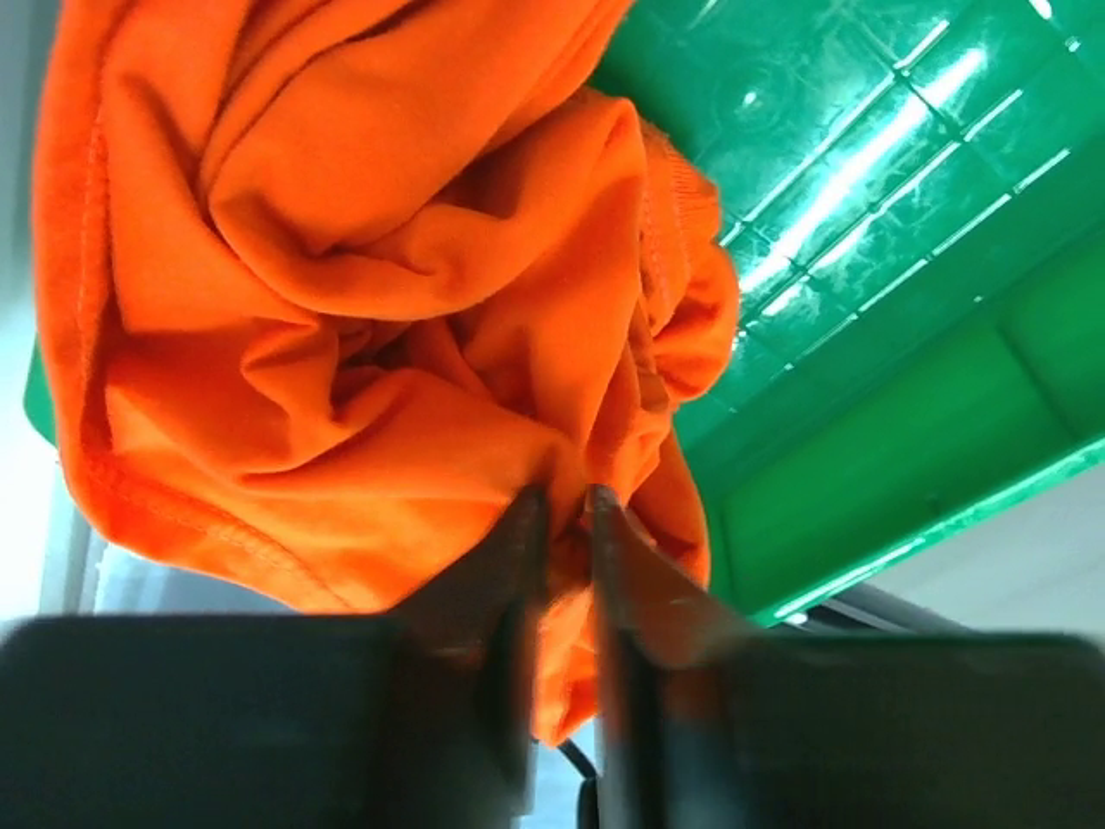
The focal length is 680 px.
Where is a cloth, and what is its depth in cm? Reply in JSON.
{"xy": [377, 277], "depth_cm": 12.2}
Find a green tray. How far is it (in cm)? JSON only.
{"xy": [903, 151], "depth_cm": 18.3}
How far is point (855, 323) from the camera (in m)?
0.223
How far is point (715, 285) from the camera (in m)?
0.188
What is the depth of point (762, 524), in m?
0.259
